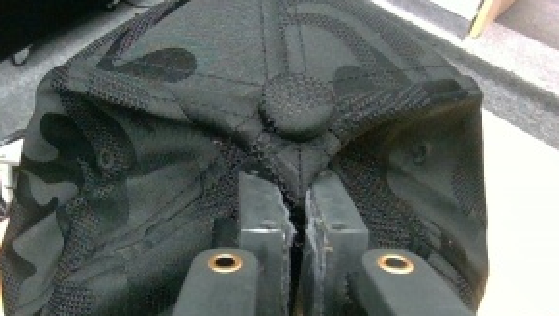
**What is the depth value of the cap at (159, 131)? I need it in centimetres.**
11.1 cm

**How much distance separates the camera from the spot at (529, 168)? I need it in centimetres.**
48.5 cm

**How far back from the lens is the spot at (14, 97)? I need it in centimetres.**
133.6 cm

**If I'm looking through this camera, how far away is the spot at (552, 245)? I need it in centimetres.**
42.5 cm

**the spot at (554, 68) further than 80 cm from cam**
Yes

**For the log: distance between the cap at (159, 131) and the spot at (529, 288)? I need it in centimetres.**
41.0 cm

